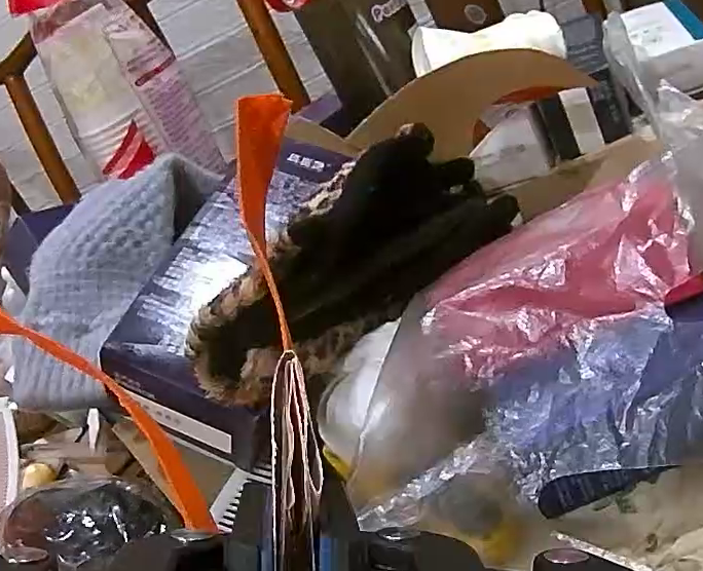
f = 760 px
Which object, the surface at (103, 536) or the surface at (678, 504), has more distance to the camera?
The surface at (103, 536).
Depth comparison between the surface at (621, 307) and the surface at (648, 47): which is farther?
The surface at (648, 47).
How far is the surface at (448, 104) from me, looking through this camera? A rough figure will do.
0.35 meters.
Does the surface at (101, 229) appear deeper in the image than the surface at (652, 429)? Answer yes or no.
Yes.
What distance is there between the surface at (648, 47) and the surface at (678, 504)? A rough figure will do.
0.31 meters.
